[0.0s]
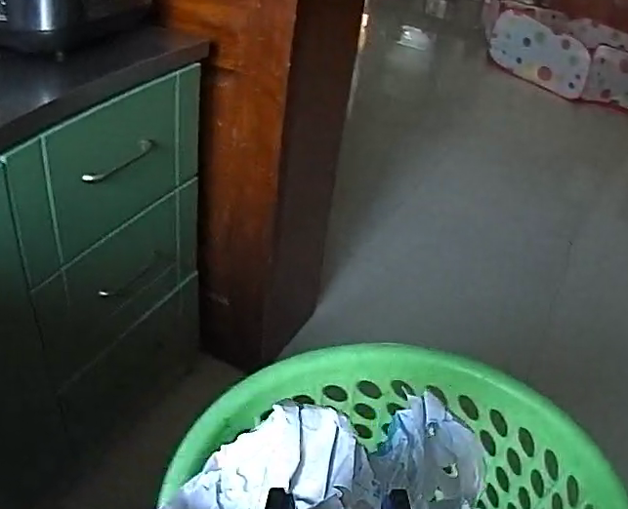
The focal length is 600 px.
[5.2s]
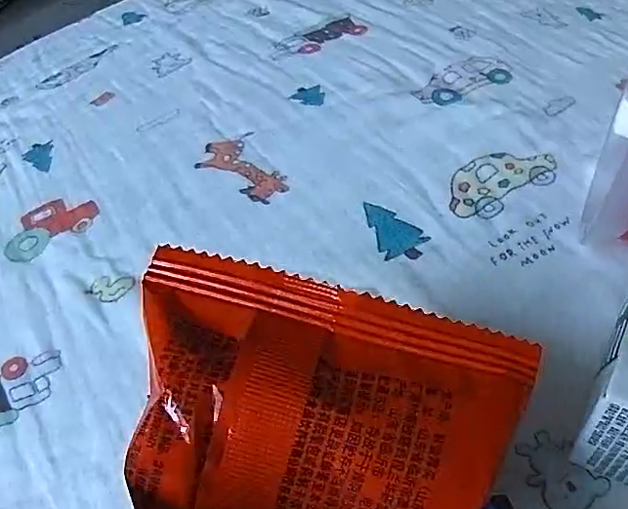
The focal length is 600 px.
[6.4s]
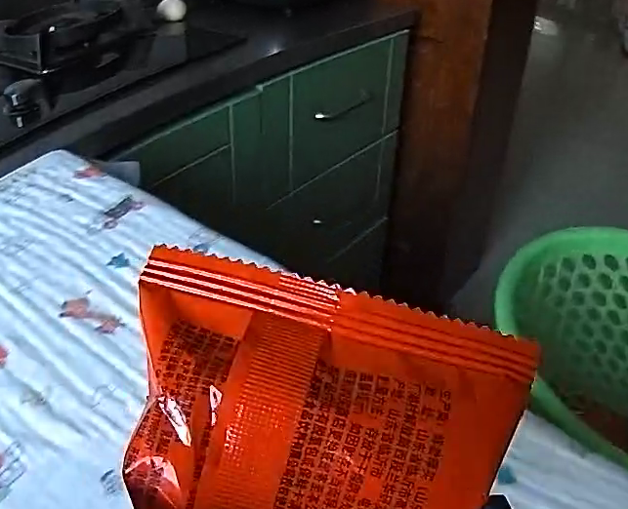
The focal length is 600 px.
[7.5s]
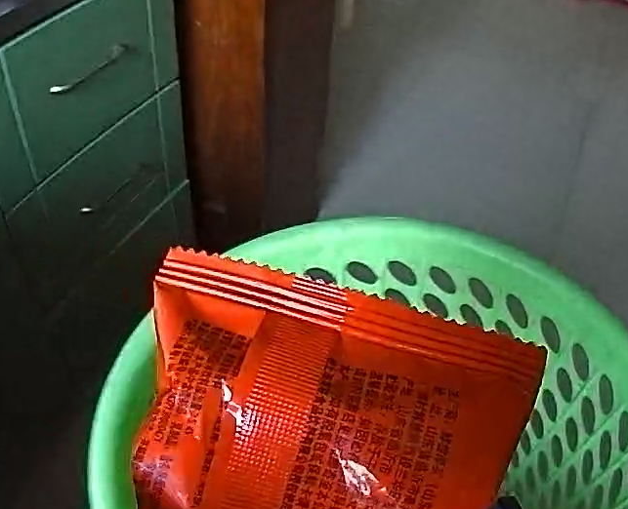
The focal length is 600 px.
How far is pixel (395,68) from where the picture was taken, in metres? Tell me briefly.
About 2.16 m.
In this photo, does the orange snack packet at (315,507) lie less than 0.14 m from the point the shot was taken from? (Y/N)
Y
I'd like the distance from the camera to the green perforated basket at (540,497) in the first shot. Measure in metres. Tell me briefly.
Maybe 0.36 m.
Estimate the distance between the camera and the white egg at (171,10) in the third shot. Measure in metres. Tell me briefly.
Roughly 0.91 m from the viewpoint.
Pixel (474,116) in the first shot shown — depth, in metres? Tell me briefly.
It's about 2.92 m away.
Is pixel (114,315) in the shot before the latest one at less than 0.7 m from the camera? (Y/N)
Y
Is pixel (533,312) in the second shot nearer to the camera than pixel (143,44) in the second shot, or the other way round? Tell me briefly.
The nearer one is pixel (533,312) in the second shot.
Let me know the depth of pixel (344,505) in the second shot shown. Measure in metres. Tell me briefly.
The depth is 0.10 m.
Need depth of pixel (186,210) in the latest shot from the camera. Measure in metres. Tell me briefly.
I'd say 1.14 m.
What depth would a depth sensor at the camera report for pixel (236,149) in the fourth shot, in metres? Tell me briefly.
I'd estimate 1.09 m.
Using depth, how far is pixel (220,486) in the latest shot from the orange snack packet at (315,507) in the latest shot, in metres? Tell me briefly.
It comes to 0.02 m.
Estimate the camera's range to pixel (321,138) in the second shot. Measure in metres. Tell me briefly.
0.25 m.
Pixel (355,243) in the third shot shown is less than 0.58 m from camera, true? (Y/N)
N
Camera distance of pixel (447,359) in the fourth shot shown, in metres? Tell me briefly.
It's 0.11 m away.
